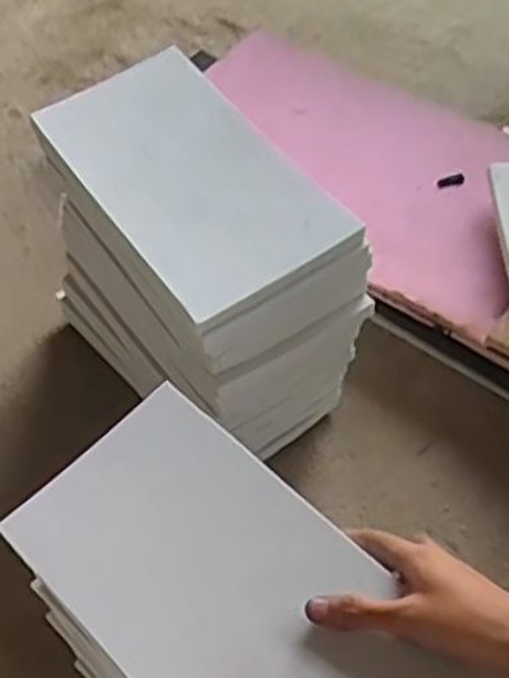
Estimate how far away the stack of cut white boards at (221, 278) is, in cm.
70.4
